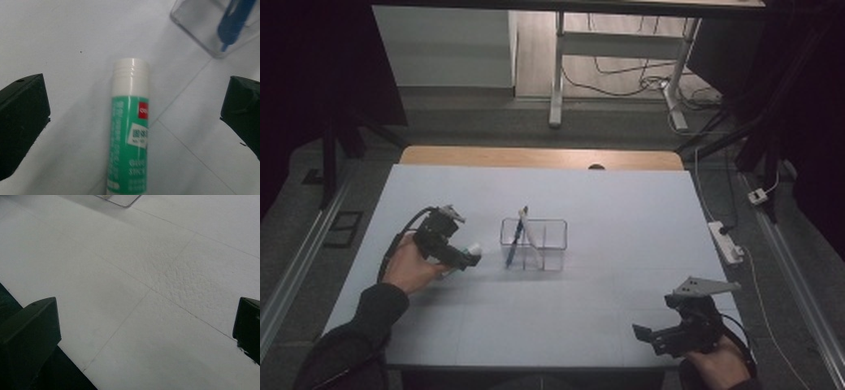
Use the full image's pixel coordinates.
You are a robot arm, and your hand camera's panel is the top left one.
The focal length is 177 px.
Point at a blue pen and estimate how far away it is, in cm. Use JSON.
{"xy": [235, 20], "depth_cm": 11.7}
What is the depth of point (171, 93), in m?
0.136
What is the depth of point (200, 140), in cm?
13.1
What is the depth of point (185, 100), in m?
0.136
